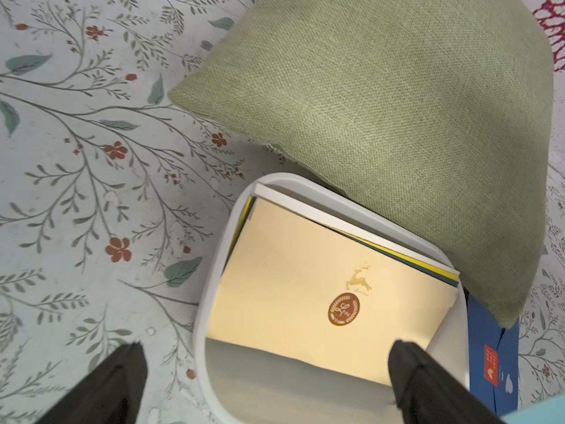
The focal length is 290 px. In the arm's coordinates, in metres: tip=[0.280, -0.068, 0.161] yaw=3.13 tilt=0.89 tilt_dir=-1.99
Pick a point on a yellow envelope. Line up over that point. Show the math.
Yellow envelope: pixel (317, 301)
Where the gripper would land: (186, 323)
Error right in the image: about 0.081 m
Error up in the image: about 0.015 m
Image right, in the arm's axes = (cos(yaw), sin(yaw)) = (cos(3.13), sin(3.13)) = (-1.000, 0.012)
Image up, in the arm's axes = (-sin(yaw), cos(yaw)) = (-0.012, -1.000)
Move = error right * image right + error up * image up = 0.081 * (-1.000, 0.012) + 0.015 * (-0.012, -1.000) = (-0.081, -0.014) m
Target = tip + move = (0.280, -0.068) + (-0.081, -0.014) = (0.199, -0.082) m
Distance to move = sqrt((-0.081)^2 + (-0.014)^2) = 0.082 m
Already lined up (within 0.02 m)? 0.082 >= 0.02, so no
